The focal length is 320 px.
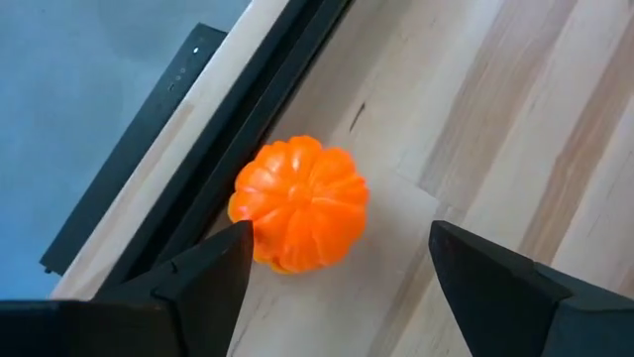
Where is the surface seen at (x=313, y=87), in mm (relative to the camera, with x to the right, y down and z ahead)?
(-3, -43, 147)

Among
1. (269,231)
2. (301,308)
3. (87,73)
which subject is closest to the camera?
(269,231)

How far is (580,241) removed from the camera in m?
0.141

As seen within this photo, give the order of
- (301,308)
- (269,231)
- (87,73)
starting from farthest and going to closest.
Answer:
(87,73), (301,308), (269,231)

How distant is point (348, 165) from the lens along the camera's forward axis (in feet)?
0.391

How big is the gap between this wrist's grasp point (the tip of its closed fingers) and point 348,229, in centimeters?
0.5

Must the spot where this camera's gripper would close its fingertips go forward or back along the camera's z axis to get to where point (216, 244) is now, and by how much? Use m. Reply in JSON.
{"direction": "back", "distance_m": 0.025}

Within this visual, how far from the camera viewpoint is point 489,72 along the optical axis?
0.149 meters

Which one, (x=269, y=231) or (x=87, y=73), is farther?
(x=87, y=73)

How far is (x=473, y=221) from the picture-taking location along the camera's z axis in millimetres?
141

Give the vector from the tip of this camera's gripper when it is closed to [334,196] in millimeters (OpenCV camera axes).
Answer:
(-5, -14, 5)

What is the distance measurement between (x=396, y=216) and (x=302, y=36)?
8.7 cm

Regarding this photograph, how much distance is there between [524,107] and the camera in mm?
148

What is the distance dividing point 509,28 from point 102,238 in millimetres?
203

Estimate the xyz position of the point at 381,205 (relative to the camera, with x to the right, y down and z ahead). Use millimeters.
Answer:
(28, 11, 141)

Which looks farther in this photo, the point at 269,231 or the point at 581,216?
the point at 581,216

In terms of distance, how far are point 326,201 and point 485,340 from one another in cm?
6.1

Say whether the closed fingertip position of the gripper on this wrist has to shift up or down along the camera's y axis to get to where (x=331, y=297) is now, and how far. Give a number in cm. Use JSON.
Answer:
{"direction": "down", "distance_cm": 3.0}

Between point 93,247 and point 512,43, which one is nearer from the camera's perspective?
point 93,247

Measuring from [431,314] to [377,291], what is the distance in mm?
25

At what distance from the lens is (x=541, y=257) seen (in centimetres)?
14.0

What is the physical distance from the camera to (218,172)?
0.422 feet

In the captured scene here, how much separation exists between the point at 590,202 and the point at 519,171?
0.035m

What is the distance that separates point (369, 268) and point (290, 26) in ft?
0.354

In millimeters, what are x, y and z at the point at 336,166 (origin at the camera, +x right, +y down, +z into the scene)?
(6, -6, 117)

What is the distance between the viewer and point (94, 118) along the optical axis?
69.2 centimetres

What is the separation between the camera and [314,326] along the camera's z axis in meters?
0.135
